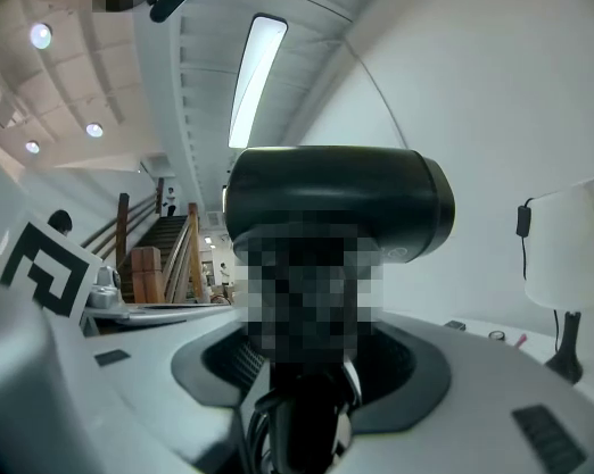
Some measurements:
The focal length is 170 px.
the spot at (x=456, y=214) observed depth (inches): 18.2
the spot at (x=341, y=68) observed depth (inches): 32.8
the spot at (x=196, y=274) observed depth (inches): 102.8
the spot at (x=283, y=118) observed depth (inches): 62.6
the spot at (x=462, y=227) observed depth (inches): 17.8
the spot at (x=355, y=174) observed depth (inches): 3.2
